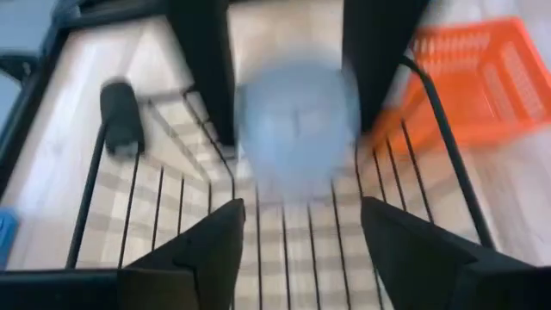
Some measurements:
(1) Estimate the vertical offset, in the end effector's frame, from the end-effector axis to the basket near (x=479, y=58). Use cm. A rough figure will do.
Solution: up: 5 centimetres
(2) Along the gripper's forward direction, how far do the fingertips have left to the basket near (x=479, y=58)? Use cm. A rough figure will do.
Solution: 20 centimetres
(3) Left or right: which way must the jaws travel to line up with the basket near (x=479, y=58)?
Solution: right
